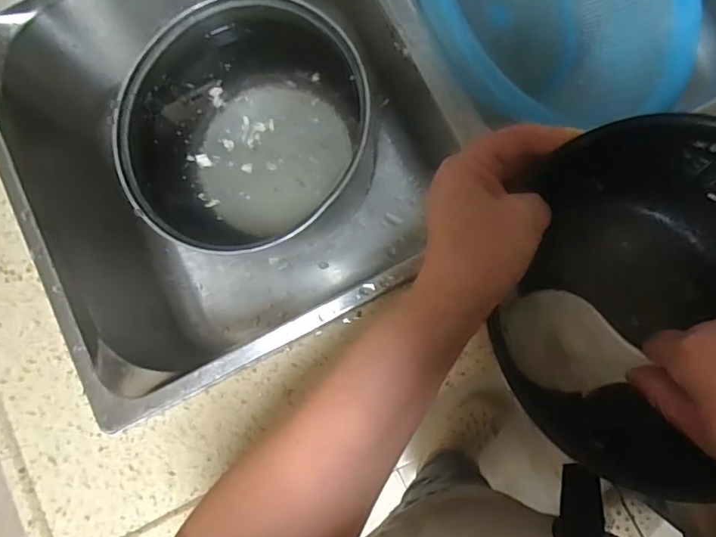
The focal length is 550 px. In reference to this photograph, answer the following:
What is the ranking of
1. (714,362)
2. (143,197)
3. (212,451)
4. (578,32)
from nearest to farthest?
1. (714,362)
2. (212,451)
3. (143,197)
4. (578,32)

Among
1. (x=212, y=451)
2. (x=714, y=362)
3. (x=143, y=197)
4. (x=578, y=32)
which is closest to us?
(x=714, y=362)

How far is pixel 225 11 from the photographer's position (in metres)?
0.51

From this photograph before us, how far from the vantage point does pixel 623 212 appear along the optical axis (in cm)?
39.1

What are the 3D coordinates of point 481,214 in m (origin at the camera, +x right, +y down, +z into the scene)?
(0.061, -0.027, 0.269)

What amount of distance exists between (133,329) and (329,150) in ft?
0.88

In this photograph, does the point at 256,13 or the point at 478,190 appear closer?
the point at 478,190

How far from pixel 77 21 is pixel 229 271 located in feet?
0.92

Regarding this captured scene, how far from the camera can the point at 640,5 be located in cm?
54.0

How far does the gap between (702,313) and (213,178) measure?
445mm

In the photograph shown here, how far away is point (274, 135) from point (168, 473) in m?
0.35

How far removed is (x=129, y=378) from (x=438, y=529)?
264 mm

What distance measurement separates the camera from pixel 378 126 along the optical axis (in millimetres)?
599

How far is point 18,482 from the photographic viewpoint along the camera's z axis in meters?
0.43

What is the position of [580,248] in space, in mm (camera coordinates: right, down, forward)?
(165, -15, 400)

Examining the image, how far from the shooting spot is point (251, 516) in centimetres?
26.9

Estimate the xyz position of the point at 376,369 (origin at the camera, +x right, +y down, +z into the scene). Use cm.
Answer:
(0.9, 4.9, 26.8)

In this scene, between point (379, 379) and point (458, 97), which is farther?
point (458, 97)

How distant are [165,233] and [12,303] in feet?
0.43

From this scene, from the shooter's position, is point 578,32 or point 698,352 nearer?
point 698,352

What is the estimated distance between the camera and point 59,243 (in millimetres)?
479

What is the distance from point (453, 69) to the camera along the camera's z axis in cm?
44.6

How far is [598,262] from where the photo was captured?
398 mm
